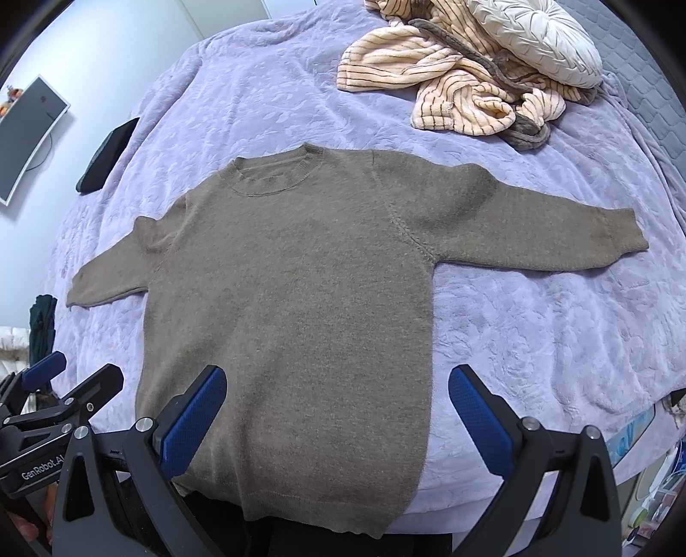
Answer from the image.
Judge whether pixel [345, 151] lies more than 20 cm away from the camera.

yes

Say the depth of pixel [215, 357].

28.8 cm

What depth does the camera see pixel [330, 380] at?

25.8 cm

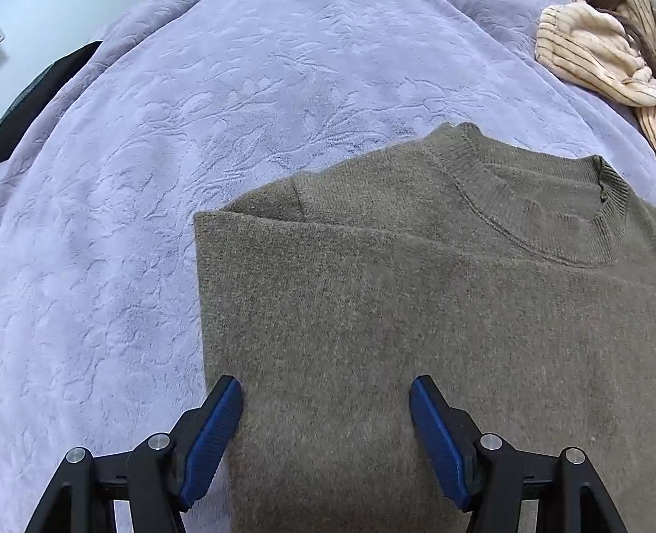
Judge whether pixel [247, 204] lies more than 7 cm away from the camera.

yes

Say the depth of pixel [354, 483].

9.2 cm

What depth does the camera see pixel [586, 351] at?

10.7 cm

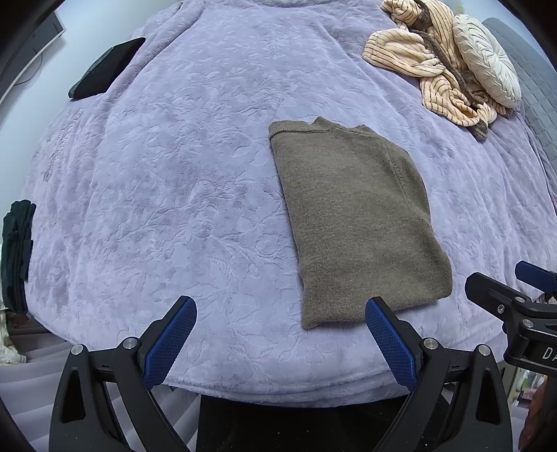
Judge whether pixel [396, 241] lies more than 43 cm away from the camera.

no

Say the depth of pixel [292, 173].

27.7 cm

What depth does the camera see pixel [405, 192] at?

25.8 cm

